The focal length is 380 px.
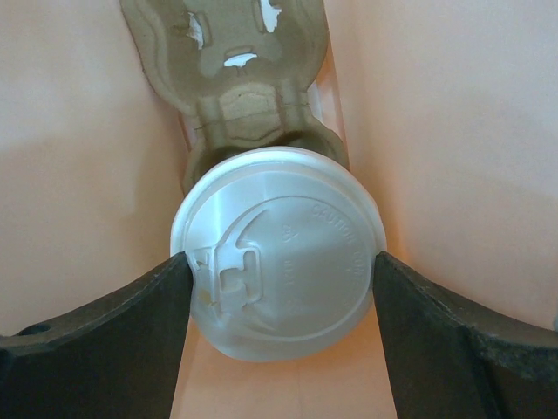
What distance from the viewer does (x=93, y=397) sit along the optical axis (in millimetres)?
72

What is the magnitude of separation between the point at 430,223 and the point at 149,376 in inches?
4.70

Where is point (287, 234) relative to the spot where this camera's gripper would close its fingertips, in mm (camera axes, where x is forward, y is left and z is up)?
(-11, -2, 11)

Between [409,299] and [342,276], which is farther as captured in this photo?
[342,276]

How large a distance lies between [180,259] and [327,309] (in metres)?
0.06

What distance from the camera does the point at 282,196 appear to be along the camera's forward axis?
134 millimetres

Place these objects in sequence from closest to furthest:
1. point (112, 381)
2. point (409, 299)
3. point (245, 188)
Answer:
point (112, 381) → point (409, 299) → point (245, 188)

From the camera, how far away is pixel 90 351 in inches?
2.79

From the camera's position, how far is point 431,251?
15.8 centimetres

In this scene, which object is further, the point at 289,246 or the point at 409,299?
the point at 289,246

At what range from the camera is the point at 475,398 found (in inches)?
2.66

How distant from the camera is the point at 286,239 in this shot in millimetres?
138

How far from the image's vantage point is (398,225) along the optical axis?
0.17 meters

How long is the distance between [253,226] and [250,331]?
0.04 m

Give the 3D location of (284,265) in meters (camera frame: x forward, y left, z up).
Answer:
(0.141, -0.002, -0.021)

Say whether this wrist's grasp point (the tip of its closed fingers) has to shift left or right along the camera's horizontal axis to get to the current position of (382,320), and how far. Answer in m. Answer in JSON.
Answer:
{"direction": "right", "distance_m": 0.035}

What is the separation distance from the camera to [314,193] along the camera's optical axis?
0.441 ft

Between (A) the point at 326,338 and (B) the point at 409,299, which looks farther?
(A) the point at 326,338

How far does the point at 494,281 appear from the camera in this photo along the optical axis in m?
0.14

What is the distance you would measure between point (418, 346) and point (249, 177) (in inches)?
2.93

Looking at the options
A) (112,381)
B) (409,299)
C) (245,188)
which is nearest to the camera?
(112,381)

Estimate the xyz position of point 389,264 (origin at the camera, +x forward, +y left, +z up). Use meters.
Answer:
(0.127, -0.038, -0.019)

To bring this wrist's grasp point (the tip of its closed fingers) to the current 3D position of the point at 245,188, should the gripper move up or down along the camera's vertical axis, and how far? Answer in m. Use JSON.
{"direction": "up", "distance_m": 0.027}

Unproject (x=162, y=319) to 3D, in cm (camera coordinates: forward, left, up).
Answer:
(11.1, 3.4, -3.3)

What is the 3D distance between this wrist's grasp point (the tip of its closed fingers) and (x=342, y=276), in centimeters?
2.4

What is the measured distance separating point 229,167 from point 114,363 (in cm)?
7.2
